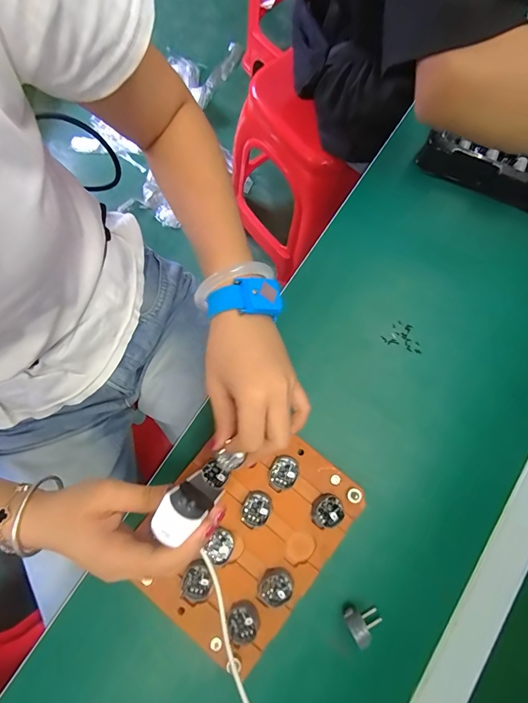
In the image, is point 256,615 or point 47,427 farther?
point 47,427

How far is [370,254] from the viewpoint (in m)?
0.43

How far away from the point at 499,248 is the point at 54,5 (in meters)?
0.45

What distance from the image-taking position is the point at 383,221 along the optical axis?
0.44 m

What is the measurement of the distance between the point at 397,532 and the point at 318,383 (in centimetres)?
16.2

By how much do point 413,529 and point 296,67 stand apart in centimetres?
75.4

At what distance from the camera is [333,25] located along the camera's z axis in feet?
1.71

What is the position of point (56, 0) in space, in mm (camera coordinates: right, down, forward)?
(-87, -148, 155)

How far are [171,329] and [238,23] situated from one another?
4.794ft

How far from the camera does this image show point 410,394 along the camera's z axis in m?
0.39

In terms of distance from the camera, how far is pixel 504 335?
40.5cm

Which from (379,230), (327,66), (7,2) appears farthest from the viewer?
(327,66)

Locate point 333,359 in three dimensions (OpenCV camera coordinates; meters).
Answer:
(0.074, 0.009, 0.389)

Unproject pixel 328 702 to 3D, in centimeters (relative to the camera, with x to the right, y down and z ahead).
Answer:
(5.2, 28.4, 29.9)

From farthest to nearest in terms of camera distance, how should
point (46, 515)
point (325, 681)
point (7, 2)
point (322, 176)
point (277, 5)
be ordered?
1. point (277, 5)
2. point (322, 176)
3. point (325, 681)
4. point (46, 515)
5. point (7, 2)

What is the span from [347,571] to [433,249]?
360 millimetres

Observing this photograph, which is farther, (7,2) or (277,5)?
(277,5)

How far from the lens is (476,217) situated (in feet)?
1.41

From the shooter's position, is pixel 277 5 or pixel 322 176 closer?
pixel 322 176

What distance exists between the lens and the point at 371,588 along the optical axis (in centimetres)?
33.8

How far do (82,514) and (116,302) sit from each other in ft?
0.73

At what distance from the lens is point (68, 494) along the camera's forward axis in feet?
0.87

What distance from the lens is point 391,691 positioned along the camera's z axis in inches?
11.74
